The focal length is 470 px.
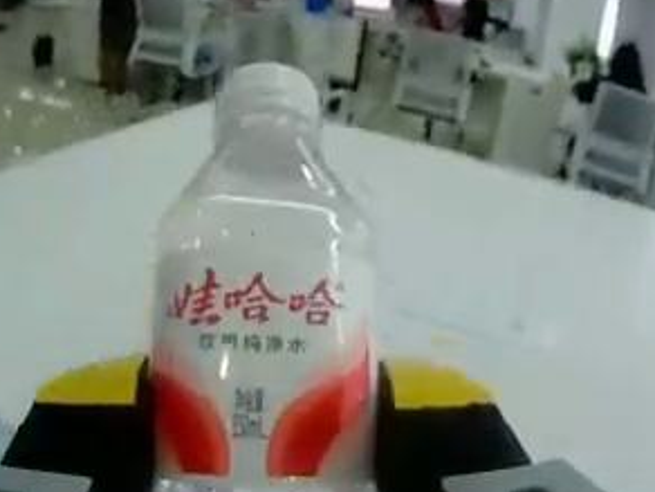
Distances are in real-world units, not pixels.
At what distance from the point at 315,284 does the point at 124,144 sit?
0.763m

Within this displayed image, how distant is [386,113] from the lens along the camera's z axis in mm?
3255

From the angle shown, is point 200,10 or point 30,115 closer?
point 200,10

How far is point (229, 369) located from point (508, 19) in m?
6.013

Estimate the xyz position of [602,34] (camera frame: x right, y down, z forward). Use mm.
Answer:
(3320, -2233, 4513)

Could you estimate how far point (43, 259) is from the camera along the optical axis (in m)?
0.440

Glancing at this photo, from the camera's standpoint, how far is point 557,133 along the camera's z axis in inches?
108.27

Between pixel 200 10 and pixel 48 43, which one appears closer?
pixel 200 10

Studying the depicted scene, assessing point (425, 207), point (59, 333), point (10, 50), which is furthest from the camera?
point (10, 50)

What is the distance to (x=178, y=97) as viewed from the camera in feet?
10.038

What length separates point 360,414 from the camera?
0.093 meters

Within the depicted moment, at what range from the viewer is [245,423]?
0.084 meters

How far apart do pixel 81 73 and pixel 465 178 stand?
418.5 cm

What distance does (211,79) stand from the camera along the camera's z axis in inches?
116.18

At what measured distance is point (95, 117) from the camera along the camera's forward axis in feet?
10.102

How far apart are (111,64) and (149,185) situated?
10.383ft

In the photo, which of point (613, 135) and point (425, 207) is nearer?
point (425, 207)

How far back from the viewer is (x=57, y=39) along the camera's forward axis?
3.865 meters

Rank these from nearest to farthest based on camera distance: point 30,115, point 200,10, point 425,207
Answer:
point 425,207
point 200,10
point 30,115

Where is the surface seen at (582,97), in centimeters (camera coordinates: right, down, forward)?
(159.2, -81.5, 252.8)

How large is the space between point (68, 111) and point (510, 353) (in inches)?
141.35

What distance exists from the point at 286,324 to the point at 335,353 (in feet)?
0.038

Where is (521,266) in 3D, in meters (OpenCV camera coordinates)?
(0.264, 0.036, 0.614)
